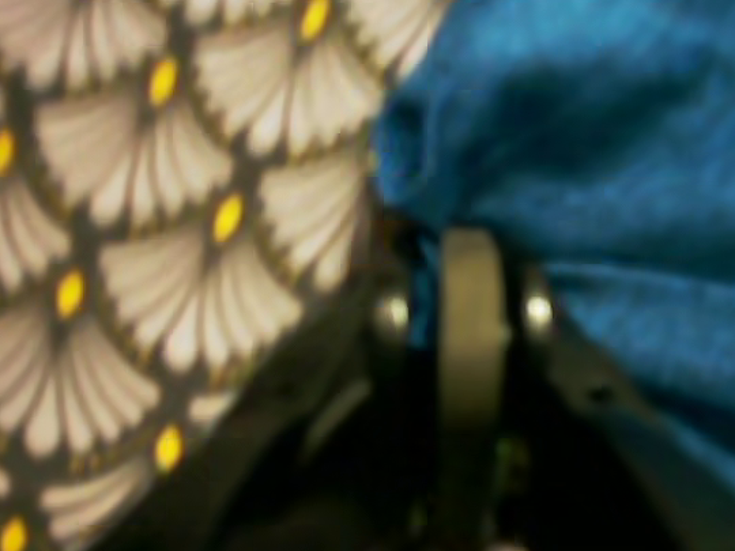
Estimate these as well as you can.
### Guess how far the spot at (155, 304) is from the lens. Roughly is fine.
0.13m.

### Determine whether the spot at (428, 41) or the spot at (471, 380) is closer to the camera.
The spot at (471, 380).

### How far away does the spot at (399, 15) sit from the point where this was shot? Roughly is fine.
0.14m.

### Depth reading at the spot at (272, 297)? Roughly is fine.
0.13m.

